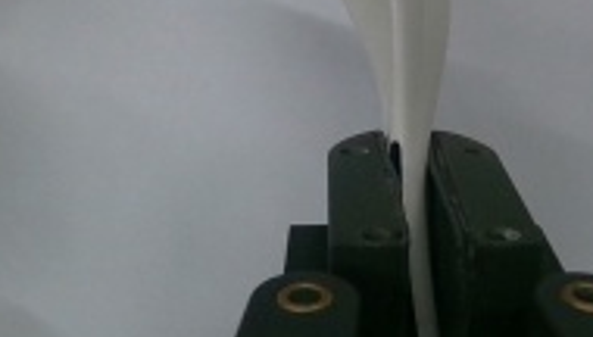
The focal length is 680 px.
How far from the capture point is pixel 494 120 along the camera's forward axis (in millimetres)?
140

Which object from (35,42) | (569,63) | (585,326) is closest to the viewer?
(585,326)

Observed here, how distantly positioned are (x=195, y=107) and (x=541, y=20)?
0.267 feet

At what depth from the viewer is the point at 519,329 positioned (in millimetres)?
73

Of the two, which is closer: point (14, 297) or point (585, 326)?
point (585, 326)

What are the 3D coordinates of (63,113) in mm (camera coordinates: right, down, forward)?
(-56, -13, 170)

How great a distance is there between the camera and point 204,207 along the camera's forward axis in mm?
151

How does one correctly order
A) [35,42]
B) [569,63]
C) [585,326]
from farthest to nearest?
1. [35,42]
2. [569,63]
3. [585,326]

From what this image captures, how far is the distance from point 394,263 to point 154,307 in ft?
0.27

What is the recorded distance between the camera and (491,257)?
7.2 centimetres

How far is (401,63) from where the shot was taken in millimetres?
105

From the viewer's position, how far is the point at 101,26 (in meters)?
0.18

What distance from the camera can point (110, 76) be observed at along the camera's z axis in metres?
0.17

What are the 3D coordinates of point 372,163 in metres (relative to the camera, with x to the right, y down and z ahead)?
(0.011, -0.001, 0.095)

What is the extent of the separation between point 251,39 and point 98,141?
44 mm

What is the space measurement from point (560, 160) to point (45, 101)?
0.12 meters

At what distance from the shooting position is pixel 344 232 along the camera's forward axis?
7.9 cm

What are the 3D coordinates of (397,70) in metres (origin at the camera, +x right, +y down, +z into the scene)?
(0.016, -0.016, 0.106)

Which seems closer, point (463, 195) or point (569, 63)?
point (463, 195)

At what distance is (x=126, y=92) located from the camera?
6.62 inches
